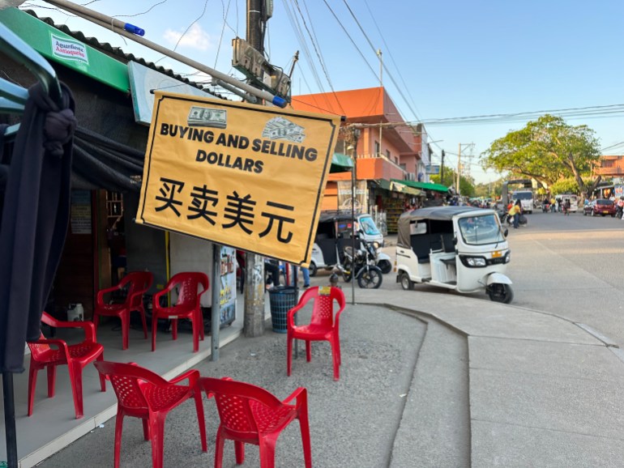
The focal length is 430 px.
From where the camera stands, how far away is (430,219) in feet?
32.0

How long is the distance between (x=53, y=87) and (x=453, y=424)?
3.88 meters

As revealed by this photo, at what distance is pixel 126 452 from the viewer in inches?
137

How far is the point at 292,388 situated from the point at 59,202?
141 inches

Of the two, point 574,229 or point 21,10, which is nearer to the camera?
point 21,10

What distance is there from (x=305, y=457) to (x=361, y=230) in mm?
10433

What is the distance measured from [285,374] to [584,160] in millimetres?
57999

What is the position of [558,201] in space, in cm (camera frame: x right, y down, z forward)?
(2891, -385, 5072)

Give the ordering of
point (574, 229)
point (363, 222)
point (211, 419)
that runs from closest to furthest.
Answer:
point (211, 419) < point (363, 222) < point (574, 229)

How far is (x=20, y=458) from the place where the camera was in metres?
3.19

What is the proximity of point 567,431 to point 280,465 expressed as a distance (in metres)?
2.35

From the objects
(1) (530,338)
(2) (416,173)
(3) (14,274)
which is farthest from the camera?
(2) (416,173)

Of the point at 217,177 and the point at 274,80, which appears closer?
the point at 217,177

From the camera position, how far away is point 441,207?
1004cm

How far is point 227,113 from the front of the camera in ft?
11.5

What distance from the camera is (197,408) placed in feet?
10.9

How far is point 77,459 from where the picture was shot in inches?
134

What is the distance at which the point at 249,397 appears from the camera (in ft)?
8.74

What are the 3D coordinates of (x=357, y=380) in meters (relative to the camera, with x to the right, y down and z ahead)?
(0.52, 1.66, 4.91)

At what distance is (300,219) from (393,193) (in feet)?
84.0

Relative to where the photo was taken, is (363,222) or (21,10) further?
(363,222)

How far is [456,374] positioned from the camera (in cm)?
502

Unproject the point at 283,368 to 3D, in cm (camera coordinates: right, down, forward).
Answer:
(-36, 167, 538)
